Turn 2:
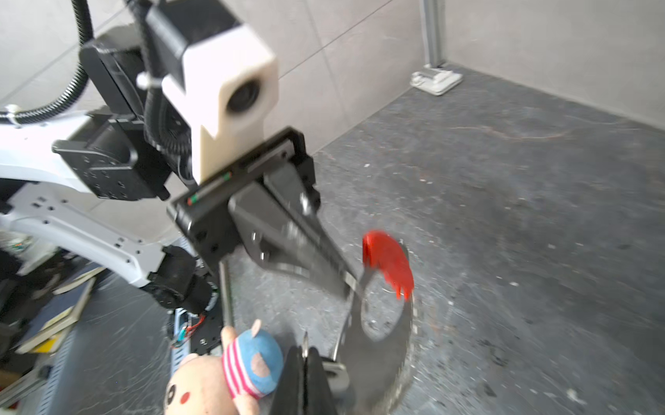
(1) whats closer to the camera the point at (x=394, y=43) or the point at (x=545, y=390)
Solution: point at (x=545, y=390)
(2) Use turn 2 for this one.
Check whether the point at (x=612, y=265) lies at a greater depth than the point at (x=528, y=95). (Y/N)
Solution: N
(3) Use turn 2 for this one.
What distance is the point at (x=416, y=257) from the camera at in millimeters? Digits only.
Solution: 426
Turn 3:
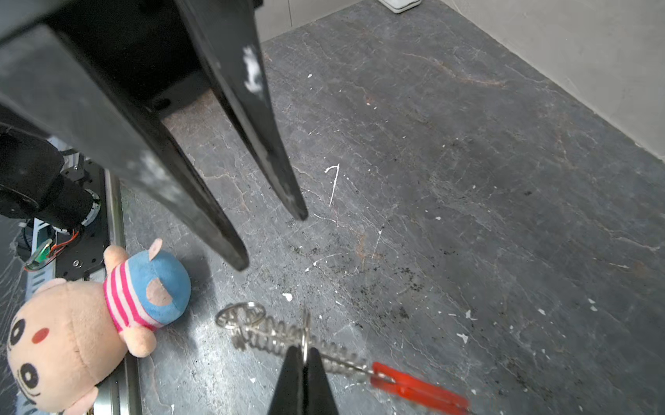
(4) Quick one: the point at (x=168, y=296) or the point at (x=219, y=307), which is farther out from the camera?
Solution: point at (x=219, y=307)
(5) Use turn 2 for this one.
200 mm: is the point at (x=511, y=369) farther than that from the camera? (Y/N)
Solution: Y
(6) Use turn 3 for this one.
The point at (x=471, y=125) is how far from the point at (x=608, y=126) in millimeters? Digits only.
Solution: 180
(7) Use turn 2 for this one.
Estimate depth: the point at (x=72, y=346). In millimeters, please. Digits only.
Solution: 586
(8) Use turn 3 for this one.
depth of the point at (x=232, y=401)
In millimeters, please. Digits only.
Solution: 271
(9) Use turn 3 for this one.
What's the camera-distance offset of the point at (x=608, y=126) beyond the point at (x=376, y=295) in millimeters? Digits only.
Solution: 103
